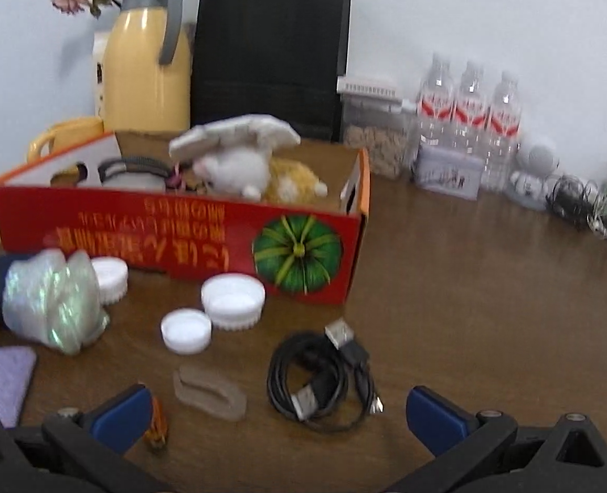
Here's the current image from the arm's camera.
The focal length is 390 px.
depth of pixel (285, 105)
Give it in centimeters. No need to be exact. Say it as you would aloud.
Sixty-one centimetres
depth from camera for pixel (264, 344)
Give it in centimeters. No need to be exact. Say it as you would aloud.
Twenty-three centimetres
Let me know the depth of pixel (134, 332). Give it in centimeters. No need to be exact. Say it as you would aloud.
Twenty-two centimetres
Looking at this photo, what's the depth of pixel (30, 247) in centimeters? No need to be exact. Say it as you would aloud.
Twenty-nine centimetres
